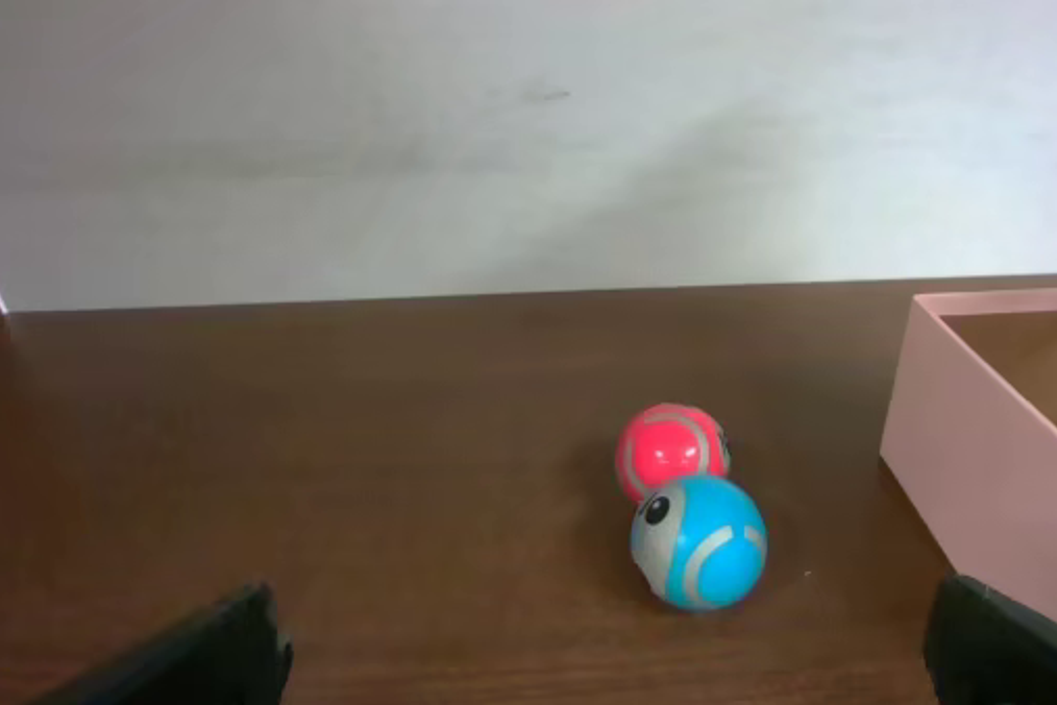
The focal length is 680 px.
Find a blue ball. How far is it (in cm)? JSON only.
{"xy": [697, 535], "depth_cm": 27.6}
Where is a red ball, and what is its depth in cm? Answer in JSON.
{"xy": [674, 439], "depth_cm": 33.1}
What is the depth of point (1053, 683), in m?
0.070
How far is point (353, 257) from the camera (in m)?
0.609
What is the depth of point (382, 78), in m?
0.536
